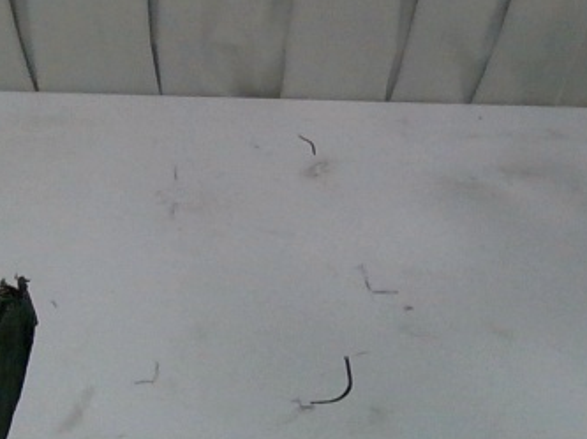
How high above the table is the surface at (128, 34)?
It's 7.3 cm up.
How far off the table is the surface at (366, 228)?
Its height is 0.0 cm.
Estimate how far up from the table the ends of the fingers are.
The drop is 25.8 cm.
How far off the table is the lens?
It's 32.8 cm up.
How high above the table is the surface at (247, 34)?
Its height is 7.4 cm.
